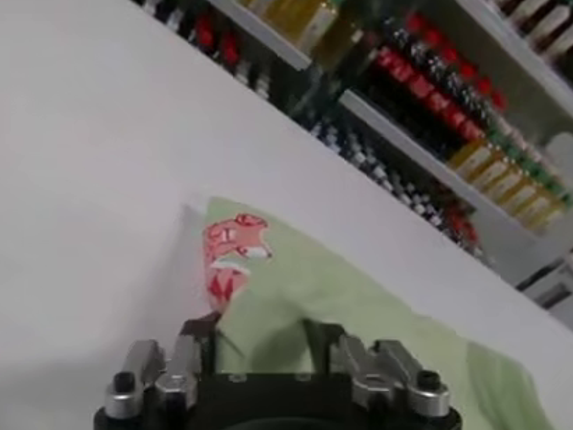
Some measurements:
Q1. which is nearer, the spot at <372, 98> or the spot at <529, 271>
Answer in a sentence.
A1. Looking at the spot at <372, 98> and the spot at <529, 271>, what sits nearer the lens is the spot at <372, 98>.

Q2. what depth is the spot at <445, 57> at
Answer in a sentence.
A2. The depth at the spot at <445, 57> is 1.3 meters.

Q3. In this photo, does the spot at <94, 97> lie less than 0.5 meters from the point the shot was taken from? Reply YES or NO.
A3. YES

